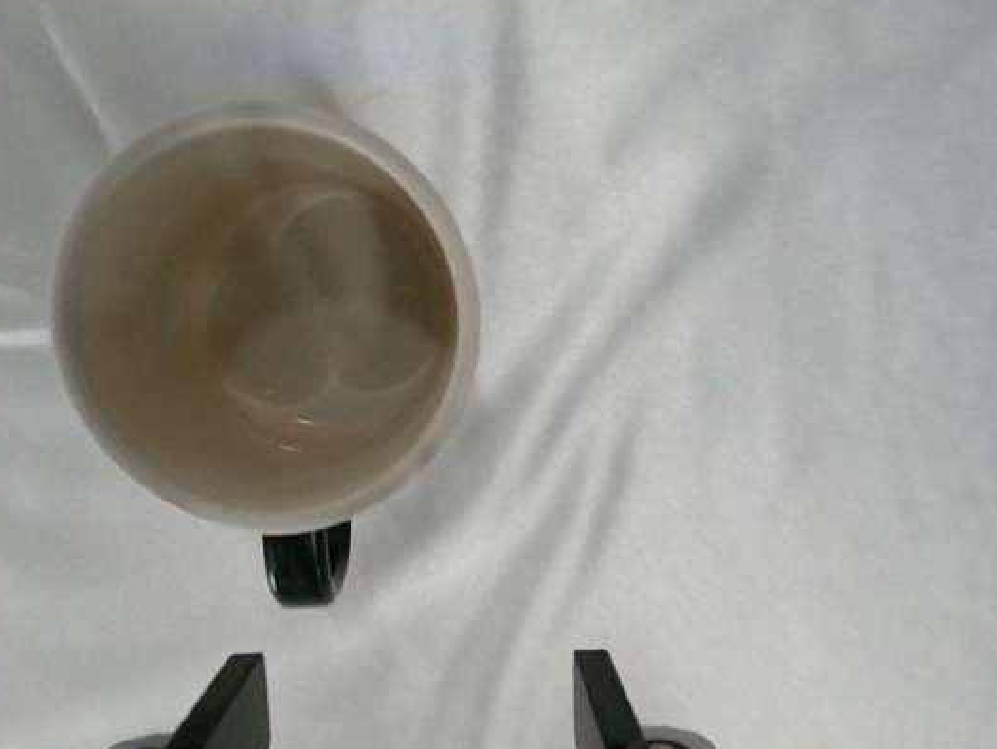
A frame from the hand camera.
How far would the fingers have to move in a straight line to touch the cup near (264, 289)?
130 millimeters
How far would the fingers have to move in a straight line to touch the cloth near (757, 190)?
186 millimeters
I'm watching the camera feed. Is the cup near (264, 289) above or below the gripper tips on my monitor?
above
